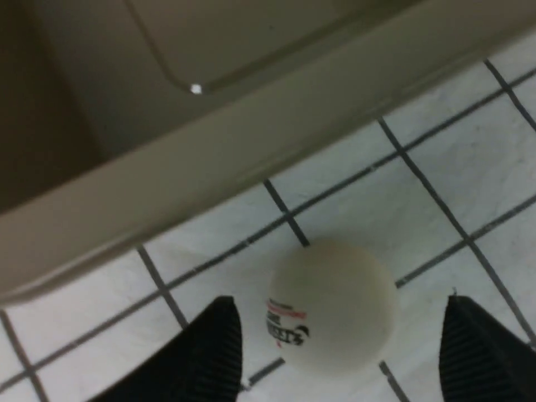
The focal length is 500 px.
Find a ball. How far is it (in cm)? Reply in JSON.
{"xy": [333, 307], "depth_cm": 13.8}
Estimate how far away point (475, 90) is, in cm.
19.3
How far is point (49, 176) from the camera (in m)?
0.14
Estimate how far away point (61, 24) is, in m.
0.19
